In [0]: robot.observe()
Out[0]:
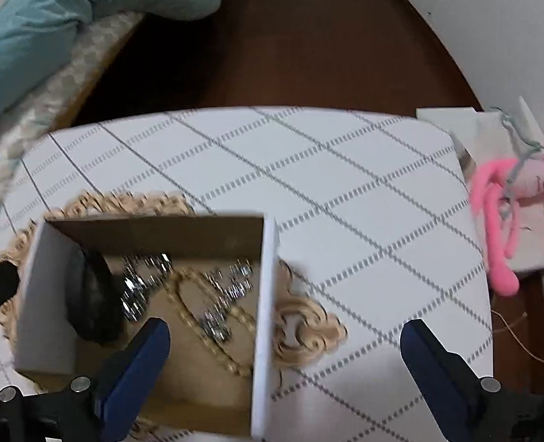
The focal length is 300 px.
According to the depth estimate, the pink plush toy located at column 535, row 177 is 440 mm from the camera.
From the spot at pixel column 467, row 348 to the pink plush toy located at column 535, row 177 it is 520 mm.
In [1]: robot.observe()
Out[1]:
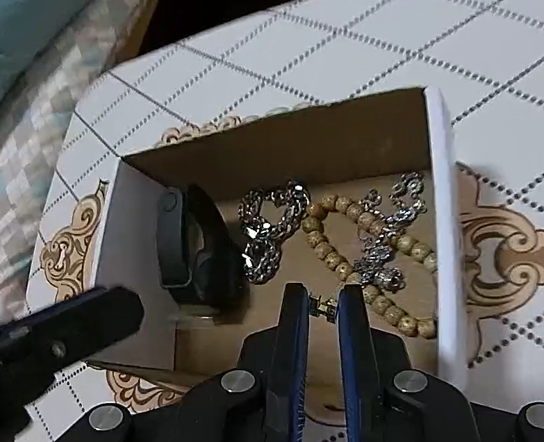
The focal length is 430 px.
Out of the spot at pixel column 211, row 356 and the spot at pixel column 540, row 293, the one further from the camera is the spot at pixel column 211, row 356.
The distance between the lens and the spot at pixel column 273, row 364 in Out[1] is 88 mm.
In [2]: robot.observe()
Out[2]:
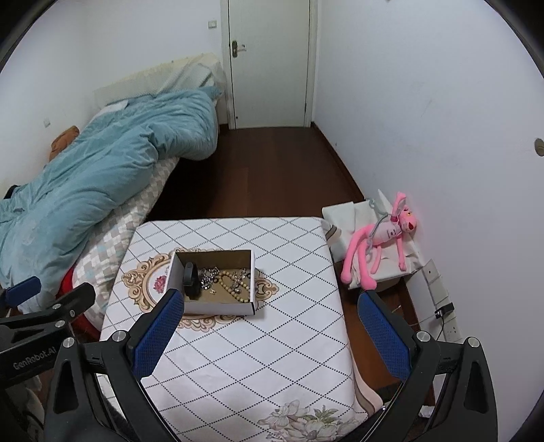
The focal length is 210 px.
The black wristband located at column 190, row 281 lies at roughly 409 mm from the camera.
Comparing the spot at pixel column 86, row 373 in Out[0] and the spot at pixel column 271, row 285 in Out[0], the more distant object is the spot at pixel column 86, row 373 in Out[0].
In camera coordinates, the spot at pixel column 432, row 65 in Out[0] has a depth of 1031 mm.
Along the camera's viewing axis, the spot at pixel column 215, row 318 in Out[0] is 205 mm out.
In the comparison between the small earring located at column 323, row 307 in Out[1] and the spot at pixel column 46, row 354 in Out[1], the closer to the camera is the spot at pixel column 46, row 354 in Out[1].
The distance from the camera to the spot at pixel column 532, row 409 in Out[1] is 65 mm.
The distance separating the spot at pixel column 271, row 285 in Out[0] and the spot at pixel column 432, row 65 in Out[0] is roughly 1334 mm.
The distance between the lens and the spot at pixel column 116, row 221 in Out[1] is 232 mm.
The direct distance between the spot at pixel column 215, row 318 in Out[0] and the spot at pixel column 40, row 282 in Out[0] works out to 141 mm.
